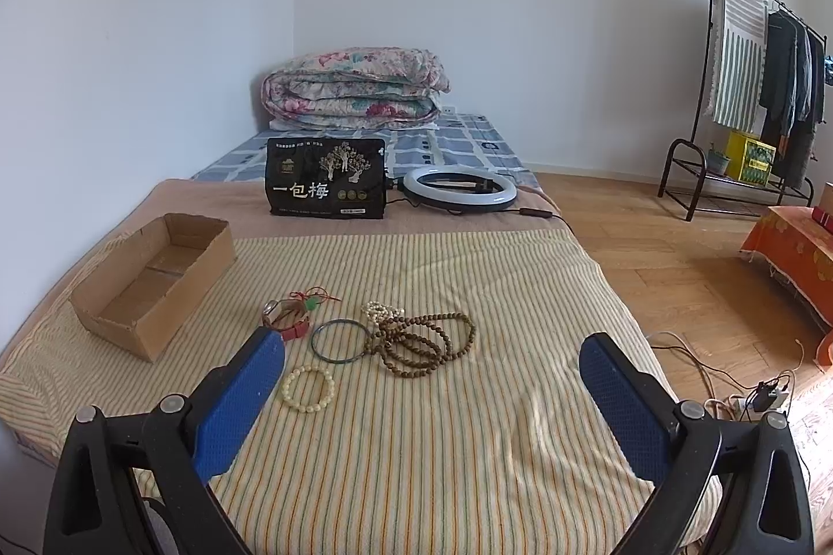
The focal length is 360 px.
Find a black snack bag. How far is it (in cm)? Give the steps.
Position in the image: (327, 177)
Opposite edges: (325, 217), (326, 138)
Span in pixels = √((326 - 325)² + (217 - 138)²) = 79 px
Physical span ≈ 15.1 cm
Depth = focal length · physical span / span in pixels = 360 · 15.1 / 79 = 68.8 cm
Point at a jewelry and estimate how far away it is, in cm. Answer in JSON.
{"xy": [288, 400], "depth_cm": 31.4}
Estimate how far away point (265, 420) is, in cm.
29.1
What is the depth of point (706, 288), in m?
1.04
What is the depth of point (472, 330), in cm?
42.4
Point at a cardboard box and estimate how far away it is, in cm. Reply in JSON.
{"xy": [137, 298], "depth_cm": 40.2}
